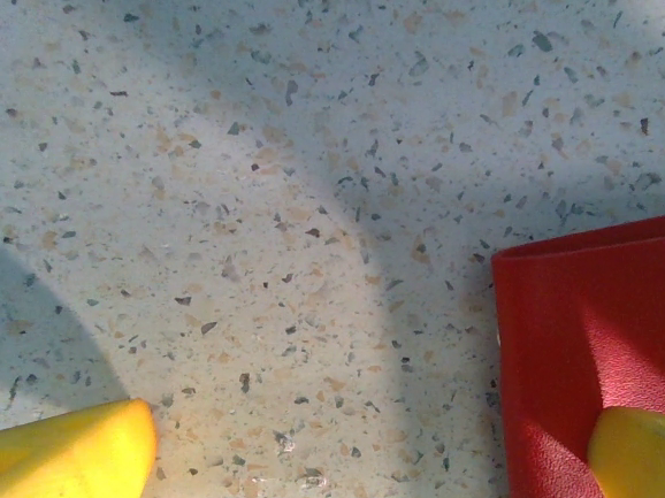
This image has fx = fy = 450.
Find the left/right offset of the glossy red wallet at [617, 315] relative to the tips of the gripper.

Probably 4.8 centimetres right.

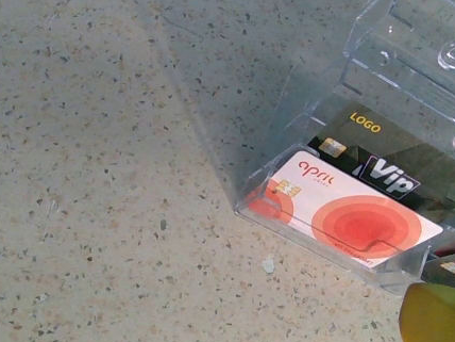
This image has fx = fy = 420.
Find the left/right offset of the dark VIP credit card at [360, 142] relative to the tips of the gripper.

Probably 7.8 centimetres right.

